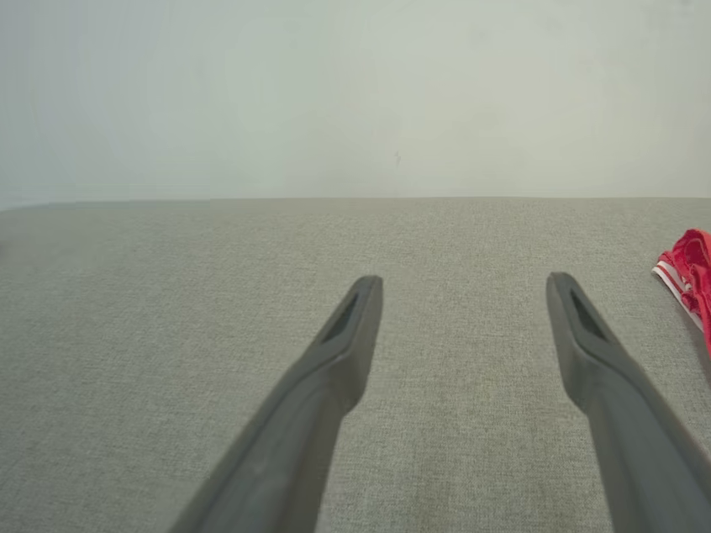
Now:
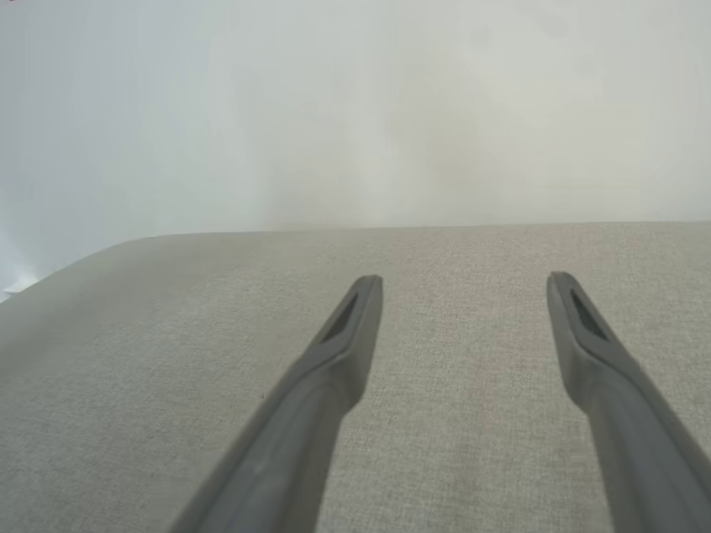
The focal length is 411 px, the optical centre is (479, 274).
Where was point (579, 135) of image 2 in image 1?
[474, 116]
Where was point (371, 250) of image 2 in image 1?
[264, 215]
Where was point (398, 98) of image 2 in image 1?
[300, 70]
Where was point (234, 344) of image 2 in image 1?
[117, 296]
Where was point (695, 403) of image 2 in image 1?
[519, 329]
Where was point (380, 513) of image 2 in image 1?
[246, 421]
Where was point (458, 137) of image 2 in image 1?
[360, 112]
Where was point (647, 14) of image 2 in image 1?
[531, 8]
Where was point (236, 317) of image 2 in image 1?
[121, 273]
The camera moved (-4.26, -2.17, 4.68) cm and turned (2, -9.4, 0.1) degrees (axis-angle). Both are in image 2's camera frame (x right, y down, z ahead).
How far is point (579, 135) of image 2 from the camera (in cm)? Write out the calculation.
Match in image 1: (474, 116)
Lens distortion: small
Corrected for the turn = (474, 116) rotated by (-2, 9.4, -0.1) degrees = (541, 131)
Parallax in x = 541 − 579 = -38 px
Pixels from centre = 541 − 479 = 62 px
Depth = (focal length × move right − pixels from centre × move ahead) ÷ parallax = (411 × (-4.26) − 62 × 4.68) ÷ (-38) = (-1750.86 − 290.16) ÷ (-38) = -2041.02 ÷ (-38) = 53.7 cm
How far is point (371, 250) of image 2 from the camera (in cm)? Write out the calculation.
Match in image 1: (264, 215)
Lens distortion: small
Corrected for the turn = (264, 215) rotated by (-2, 9.4, -0.1) degrees = (344, 233)
Parallax in x = 344 − 371 = -27 px
Pixels from centre = 344 − 479 = -135 px
Depth = (focal length × move right − pixels from centre × move ahead) ÷ parallax = (411 × (-4.26) − (-135) × 4.68) ÷ (-27) = (-1750.86 − (-631.8)) ÷ (-27) = -1119.06 ÷ (-27) = 41.4 cm
